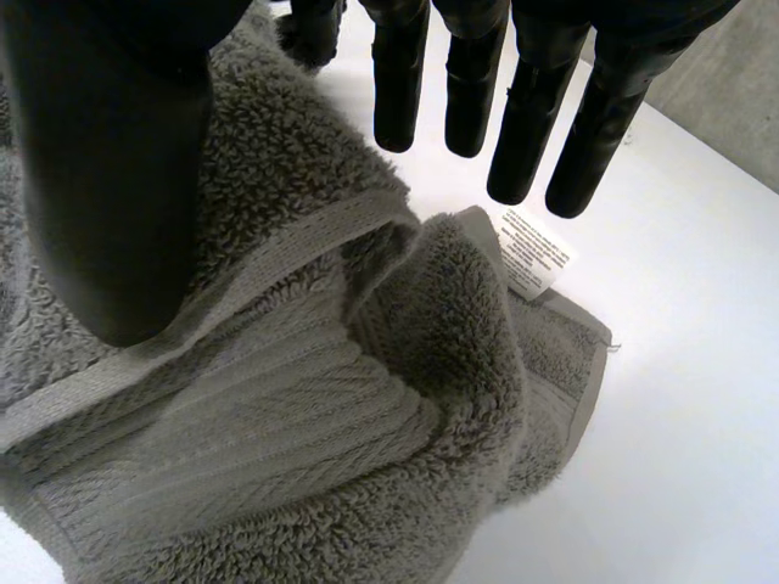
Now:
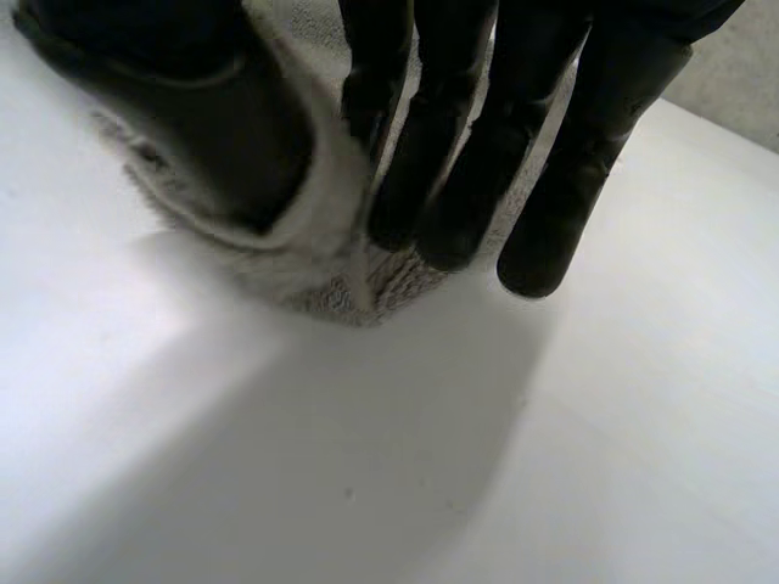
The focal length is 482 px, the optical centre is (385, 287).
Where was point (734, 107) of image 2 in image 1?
out of view
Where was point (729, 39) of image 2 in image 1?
out of view
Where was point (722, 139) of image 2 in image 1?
out of view
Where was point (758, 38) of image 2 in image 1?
out of view
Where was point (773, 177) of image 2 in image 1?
out of view
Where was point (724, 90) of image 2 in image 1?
out of view
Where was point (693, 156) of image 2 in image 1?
out of view
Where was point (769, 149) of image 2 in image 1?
out of view
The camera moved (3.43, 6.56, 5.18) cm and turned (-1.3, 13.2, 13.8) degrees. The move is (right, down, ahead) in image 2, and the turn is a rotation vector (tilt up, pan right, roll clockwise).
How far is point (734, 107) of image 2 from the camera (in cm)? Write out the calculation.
Match in image 1: out of view, so can't triangulate
Depth ~ 52.1 cm
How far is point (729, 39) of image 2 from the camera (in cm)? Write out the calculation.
Match in image 1: out of view, so can't triangulate
Depth ~ 49.8 cm
